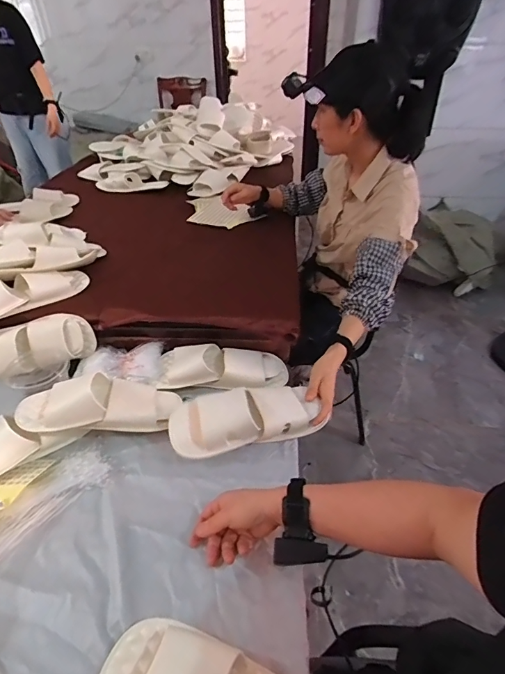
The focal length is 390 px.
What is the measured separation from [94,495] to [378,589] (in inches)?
35.37

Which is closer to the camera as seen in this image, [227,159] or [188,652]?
[188,652]

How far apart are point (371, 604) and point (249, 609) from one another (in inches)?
30.79

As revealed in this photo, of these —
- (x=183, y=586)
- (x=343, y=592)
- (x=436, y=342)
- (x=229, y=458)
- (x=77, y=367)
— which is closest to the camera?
(x=183, y=586)

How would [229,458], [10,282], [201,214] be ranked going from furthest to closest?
[201,214] > [10,282] > [229,458]

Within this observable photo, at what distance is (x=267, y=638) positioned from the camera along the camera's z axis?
1.582 ft

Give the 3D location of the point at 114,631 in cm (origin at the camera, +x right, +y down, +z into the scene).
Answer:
(-17.0, 36.3, 48.6)

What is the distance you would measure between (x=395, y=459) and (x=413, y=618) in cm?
51.2

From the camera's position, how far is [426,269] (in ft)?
7.618

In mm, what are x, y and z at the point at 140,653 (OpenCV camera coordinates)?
(-131, 369, 460)

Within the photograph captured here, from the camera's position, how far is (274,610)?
0.507m

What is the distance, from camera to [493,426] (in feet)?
5.081

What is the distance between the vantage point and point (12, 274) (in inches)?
34.82

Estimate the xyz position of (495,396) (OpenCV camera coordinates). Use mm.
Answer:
(1026, 251, 1663)

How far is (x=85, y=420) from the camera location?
666 millimetres

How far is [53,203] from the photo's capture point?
1.322 m

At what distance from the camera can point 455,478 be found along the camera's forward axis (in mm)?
1392

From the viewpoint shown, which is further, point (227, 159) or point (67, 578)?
point (227, 159)

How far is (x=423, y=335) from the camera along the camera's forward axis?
2.047 metres

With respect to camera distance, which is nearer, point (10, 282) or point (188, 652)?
point (188, 652)

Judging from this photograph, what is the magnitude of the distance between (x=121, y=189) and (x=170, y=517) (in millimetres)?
1297

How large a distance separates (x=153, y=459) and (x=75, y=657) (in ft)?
0.905

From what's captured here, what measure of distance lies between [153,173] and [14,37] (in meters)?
1.318
